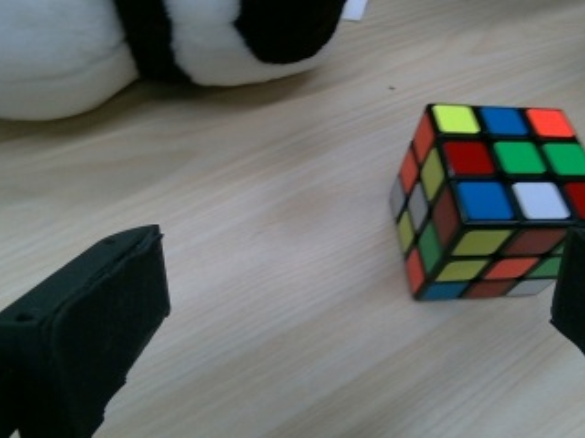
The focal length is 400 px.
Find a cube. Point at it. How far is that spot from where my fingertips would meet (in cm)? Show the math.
Where the fingertips would meet: at (357, 245), depth ≈ 11.4 cm
Cube: at (499, 199), depth ≈ 12.7 cm
Forward = object depth - fingertip depth = 12.7 - 11.4 = 1.3 cm
Right of the fingertips ≈ 4.7 cm
Down from the fingertips ≈ -1.4 cm
Distance = √(forward² + right² + down²) = √(1.3² + 4.7² + (-1.4)²) = 5.1 cm
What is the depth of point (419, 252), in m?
0.157
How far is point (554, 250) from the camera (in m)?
0.139
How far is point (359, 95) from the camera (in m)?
0.238
